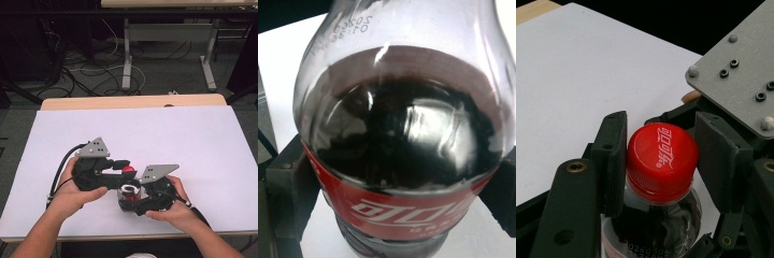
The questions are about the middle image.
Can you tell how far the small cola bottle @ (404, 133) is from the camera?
2.3 in.

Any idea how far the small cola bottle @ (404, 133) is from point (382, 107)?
0.3 in.

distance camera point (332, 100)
2.4 in.

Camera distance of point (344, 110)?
2.4 in.

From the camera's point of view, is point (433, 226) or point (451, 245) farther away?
Point (451, 245).

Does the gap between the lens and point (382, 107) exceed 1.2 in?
Yes.

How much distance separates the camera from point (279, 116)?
10.4 in.

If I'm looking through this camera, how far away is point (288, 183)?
2.7 in.

